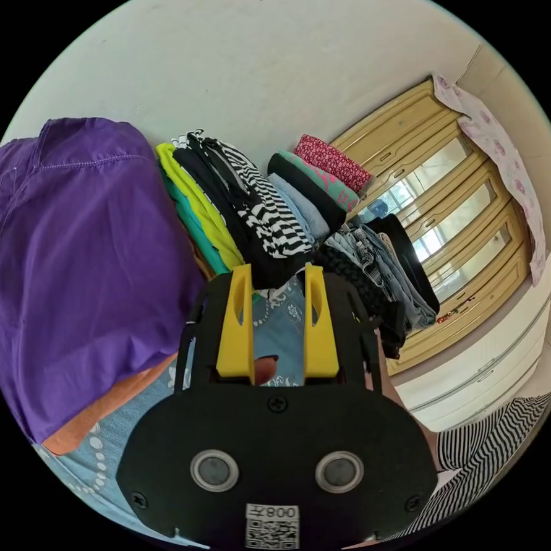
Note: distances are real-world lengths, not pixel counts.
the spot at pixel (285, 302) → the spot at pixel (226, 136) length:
533 mm
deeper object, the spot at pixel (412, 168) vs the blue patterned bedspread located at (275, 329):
the spot at pixel (412, 168)
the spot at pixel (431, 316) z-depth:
358 mm
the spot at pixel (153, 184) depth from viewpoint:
143 mm
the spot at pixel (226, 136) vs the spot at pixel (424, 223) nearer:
the spot at pixel (226, 136)
